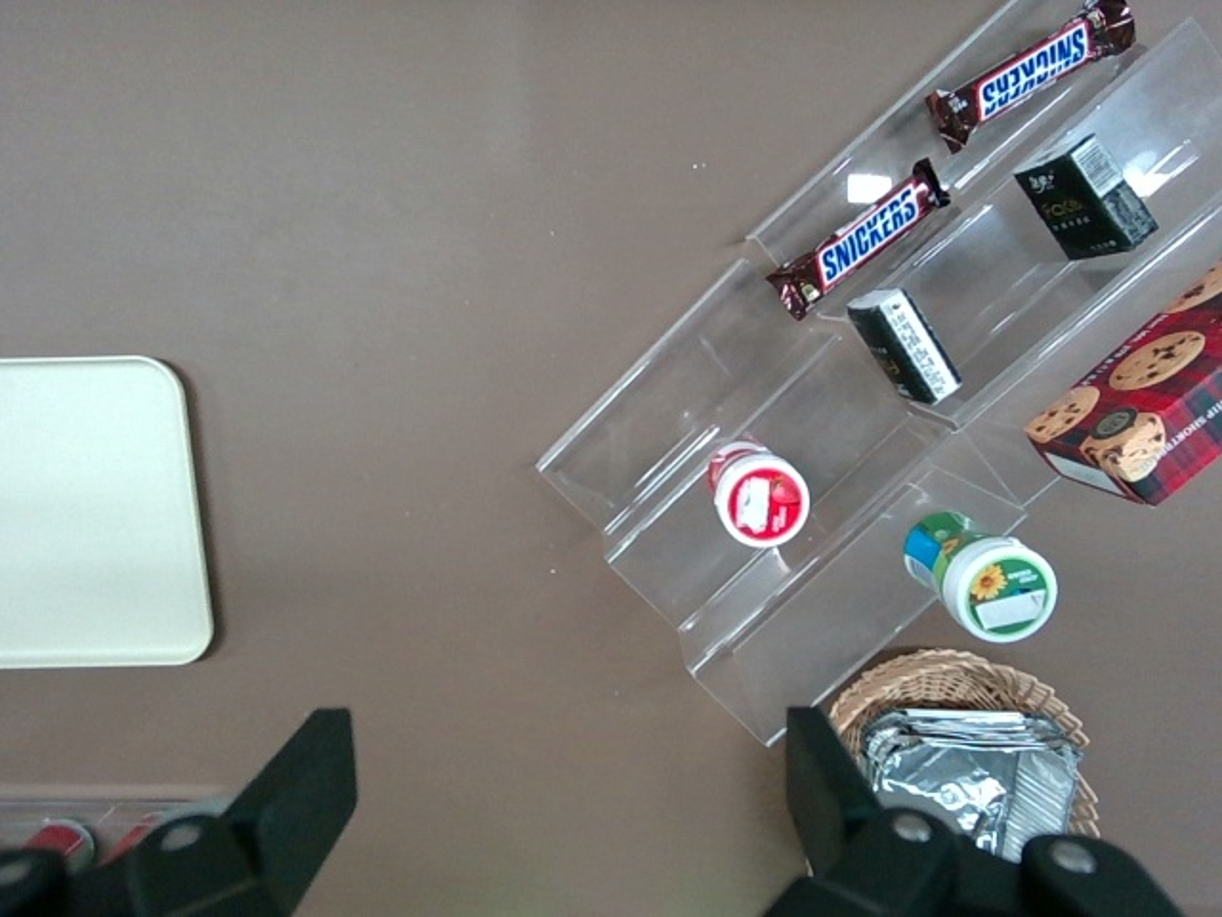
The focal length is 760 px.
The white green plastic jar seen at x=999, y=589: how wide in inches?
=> 1.9 inches
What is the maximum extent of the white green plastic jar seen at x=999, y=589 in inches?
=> 3.5 inches
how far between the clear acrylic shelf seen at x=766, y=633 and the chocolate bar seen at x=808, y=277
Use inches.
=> 9.8 inches
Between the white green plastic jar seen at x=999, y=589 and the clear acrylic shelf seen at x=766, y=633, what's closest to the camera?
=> The white green plastic jar
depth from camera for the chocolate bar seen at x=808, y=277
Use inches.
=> 19.6 inches
